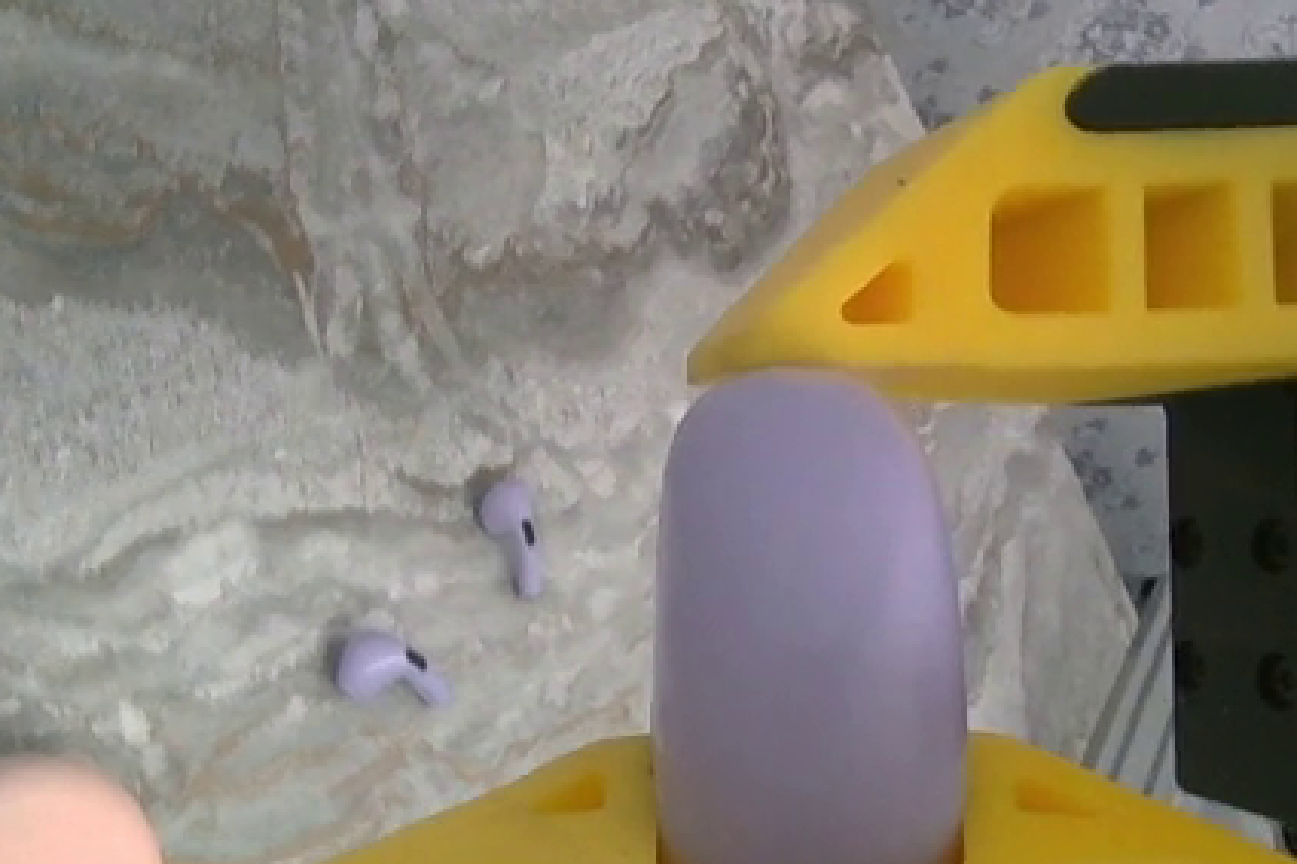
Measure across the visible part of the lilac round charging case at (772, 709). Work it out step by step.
Actual size ≈ 2.0 cm
Edge pixels: (654, 709), (965, 709)
Size in the image = 965 − 654 = 311 px
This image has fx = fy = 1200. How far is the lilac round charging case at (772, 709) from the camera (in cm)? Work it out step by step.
Distance = focal length × actual size / size in the image = 1200 × 2.0 / 311 = 7.7 cm
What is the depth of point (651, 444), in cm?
39.5
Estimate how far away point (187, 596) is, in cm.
26.0
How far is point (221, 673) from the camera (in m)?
0.262
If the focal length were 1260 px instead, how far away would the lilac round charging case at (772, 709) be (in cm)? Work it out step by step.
Distance = focal length × actual size / size in the image = 1260 × 2.0 / 311 = 8.1 cm
